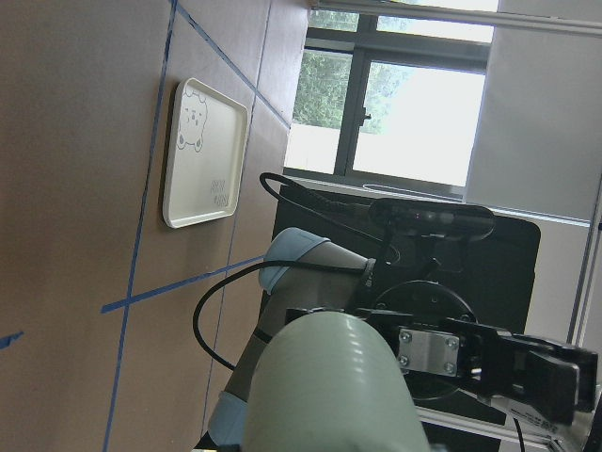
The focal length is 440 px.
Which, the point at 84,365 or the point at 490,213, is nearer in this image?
the point at 490,213

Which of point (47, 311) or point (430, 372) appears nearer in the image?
point (430, 372)

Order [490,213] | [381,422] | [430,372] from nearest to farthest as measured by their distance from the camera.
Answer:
[381,422] → [430,372] → [490,213]

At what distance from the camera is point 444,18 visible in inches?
49.93

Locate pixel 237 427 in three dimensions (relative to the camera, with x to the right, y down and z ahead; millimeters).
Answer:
(-56, 174, 384)

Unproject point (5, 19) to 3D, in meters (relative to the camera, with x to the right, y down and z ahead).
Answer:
(-0.226, -0.159, 0.330)

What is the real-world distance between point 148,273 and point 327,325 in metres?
0.507

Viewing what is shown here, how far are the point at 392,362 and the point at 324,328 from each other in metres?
0.027

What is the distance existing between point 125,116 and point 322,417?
0.477 m

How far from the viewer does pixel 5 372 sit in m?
0.389

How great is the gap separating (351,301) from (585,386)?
21.5cm

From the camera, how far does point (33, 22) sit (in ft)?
1.168

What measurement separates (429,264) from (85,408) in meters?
0.445

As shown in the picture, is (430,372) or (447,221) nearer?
(430,372)

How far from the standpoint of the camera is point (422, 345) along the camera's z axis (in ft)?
0.709

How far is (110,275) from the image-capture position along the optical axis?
52.9 cm

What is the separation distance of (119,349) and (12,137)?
1.057 feet

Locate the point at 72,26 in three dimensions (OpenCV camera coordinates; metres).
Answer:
(-0.210, -0.185, 0.401)

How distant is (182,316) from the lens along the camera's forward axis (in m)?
0.770

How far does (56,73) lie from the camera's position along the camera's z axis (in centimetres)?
39.1

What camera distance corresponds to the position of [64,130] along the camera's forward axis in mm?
413

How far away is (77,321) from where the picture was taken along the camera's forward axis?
48.0cm

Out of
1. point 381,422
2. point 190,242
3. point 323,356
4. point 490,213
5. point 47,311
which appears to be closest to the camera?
point 381,422
